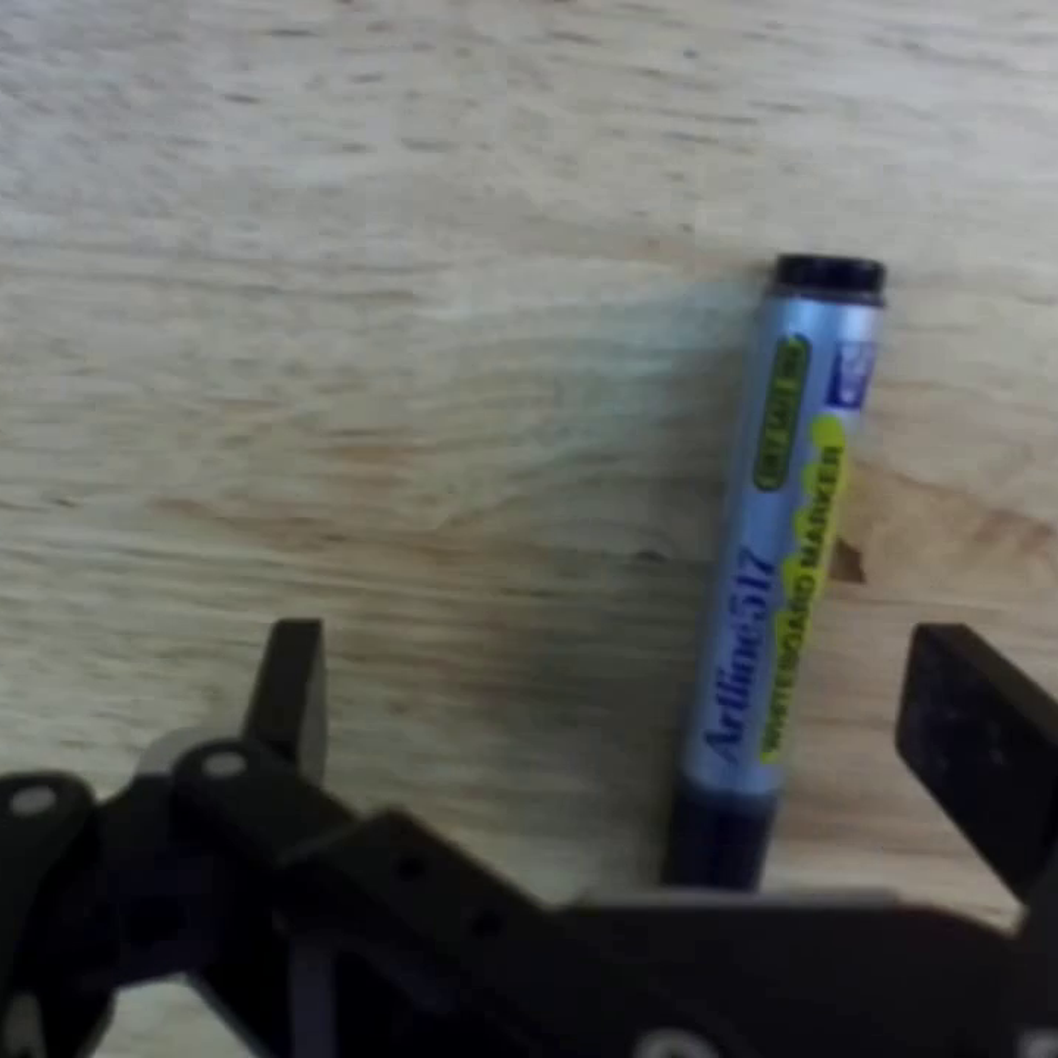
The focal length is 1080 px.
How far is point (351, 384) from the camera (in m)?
0.191
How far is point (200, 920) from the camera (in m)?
0.116
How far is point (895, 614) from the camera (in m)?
0.192
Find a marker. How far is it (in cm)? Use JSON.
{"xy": [814, 350], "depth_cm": 16.5}
